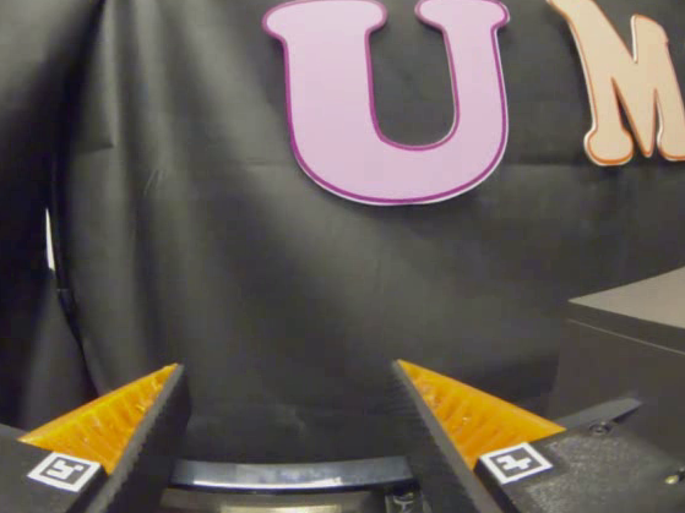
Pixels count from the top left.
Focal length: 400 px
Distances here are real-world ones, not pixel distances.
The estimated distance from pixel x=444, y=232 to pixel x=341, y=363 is 8.7 inches.
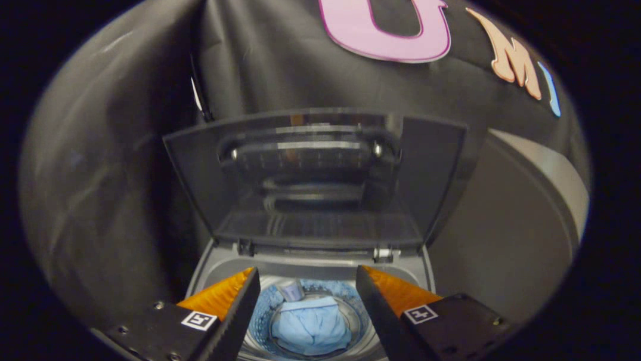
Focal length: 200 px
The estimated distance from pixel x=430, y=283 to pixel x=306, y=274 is 7.0 inches.
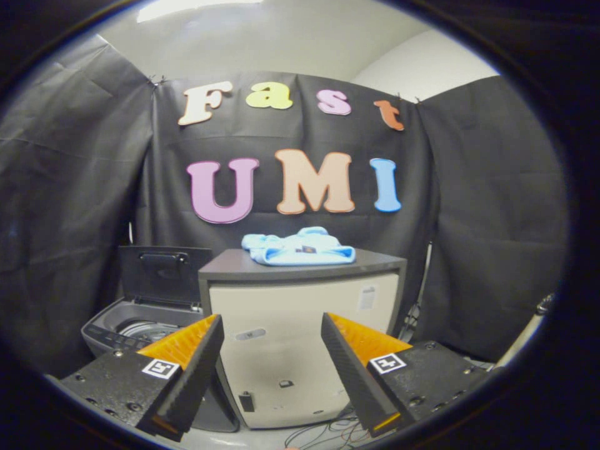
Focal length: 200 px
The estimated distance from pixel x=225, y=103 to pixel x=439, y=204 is 54.2 inches.
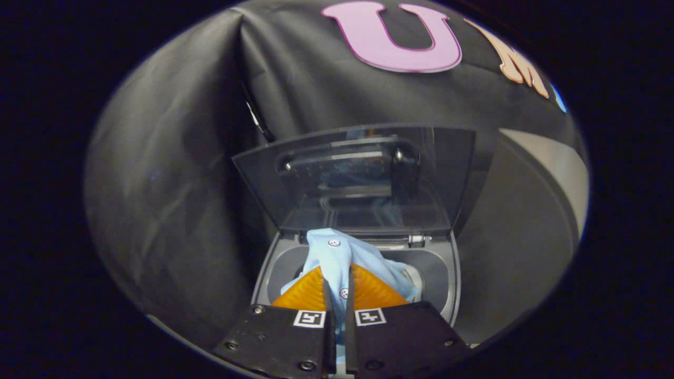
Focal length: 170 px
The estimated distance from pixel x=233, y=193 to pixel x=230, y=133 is 6.7 inches.
